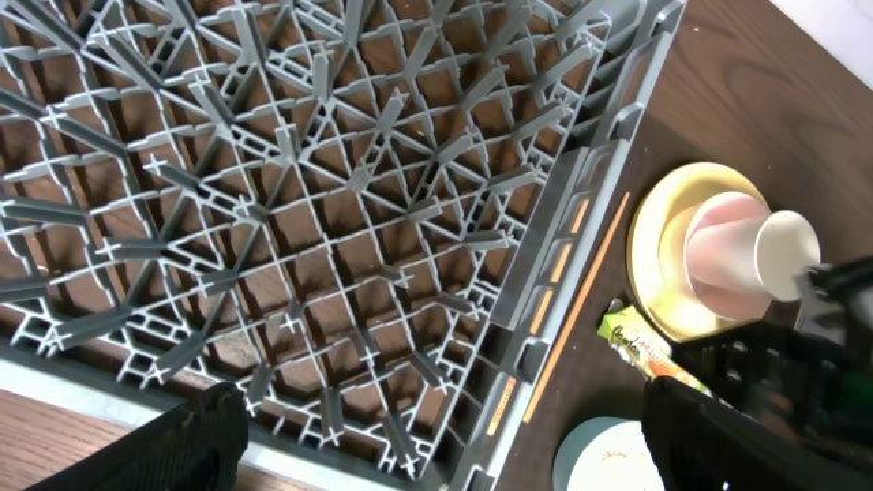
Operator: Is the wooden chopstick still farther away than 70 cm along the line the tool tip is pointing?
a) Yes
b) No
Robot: b
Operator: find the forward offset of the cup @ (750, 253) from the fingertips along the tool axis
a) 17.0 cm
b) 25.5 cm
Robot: b
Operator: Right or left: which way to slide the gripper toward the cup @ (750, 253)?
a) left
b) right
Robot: b
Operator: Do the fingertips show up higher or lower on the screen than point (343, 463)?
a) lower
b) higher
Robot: b
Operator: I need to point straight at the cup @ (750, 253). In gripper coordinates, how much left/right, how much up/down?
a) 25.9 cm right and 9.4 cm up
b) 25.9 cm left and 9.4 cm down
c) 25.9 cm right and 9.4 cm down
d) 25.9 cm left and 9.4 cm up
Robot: c
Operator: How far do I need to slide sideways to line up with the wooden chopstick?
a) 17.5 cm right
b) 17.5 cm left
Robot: a
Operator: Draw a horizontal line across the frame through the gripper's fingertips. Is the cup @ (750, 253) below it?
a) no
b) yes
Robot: a
